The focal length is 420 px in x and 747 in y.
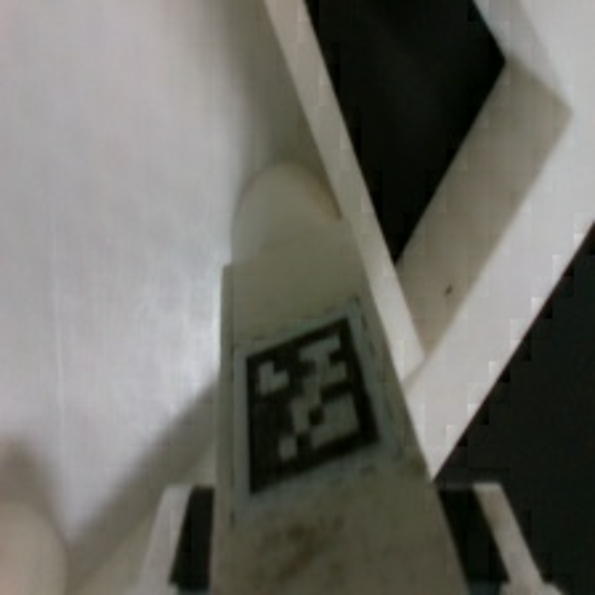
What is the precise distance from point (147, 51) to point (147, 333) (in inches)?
1.73

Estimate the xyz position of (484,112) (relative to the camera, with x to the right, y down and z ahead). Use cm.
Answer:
(5.3, -2.9, 12.1)

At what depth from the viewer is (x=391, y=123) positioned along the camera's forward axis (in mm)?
121

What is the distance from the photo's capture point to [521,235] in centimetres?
10.9

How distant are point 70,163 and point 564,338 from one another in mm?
165

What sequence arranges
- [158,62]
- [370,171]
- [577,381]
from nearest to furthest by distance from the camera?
1. [158,62]
2. [370,171]
3. [577,381]

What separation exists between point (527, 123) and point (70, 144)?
4.54 inches

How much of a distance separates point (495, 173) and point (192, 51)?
0.081m

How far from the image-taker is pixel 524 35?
10.0 cm

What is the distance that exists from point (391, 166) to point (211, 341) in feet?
0.199

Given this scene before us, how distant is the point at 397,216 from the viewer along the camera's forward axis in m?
0.129

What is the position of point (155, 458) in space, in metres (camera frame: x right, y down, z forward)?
(-0.045, 0.029, 0.130)

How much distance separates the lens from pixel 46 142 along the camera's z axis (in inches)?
4.02

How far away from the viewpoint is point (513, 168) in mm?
109

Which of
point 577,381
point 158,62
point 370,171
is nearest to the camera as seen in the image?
point 158,62

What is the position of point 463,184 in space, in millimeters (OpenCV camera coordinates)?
(47, -18, 121)

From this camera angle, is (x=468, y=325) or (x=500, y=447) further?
(x=500, y=447)

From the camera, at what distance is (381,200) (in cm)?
12.7

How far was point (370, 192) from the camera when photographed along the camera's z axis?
12.6cm

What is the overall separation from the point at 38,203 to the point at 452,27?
0.367 ft

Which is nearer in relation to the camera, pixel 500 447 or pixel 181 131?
pixel 181 131

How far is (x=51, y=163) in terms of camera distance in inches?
4.08
